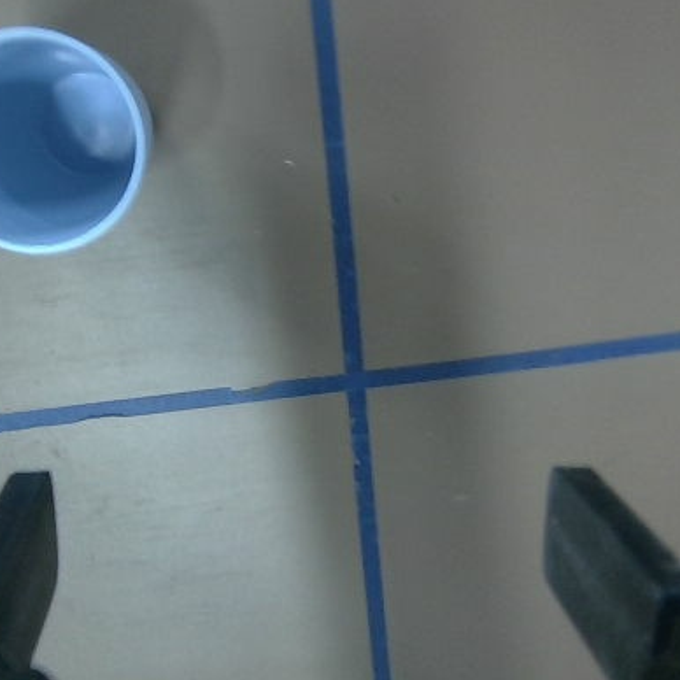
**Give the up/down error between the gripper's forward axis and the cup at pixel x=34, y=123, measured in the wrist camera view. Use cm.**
up: 6.7 cm

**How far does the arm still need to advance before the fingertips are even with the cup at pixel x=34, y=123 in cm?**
around 23.8 cm

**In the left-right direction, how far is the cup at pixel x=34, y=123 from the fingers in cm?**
left: 11.3 cm

